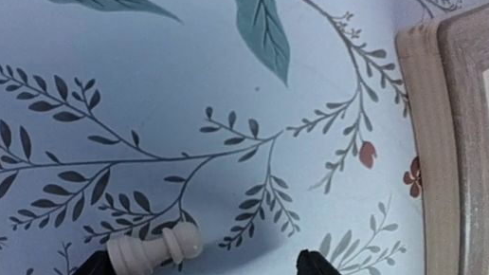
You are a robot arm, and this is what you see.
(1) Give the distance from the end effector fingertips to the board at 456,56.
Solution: Around 0.107 m.
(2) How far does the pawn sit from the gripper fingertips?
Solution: Around 0.023 m.
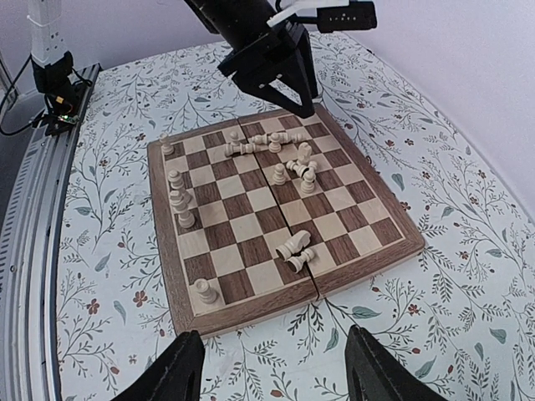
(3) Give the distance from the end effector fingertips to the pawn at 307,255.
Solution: Around 0.187 m.
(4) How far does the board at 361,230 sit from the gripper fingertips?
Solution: Around 0.237 m.
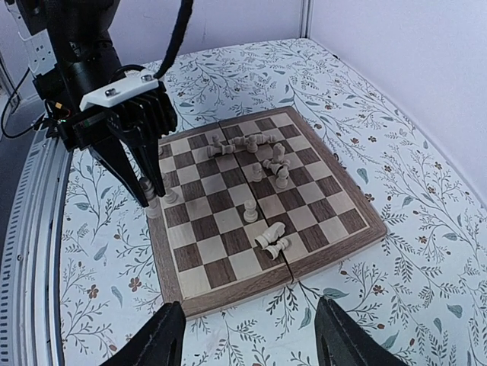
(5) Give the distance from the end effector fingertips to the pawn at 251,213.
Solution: Around 0.213 m.
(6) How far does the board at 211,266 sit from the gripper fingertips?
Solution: Around 0.195 m.
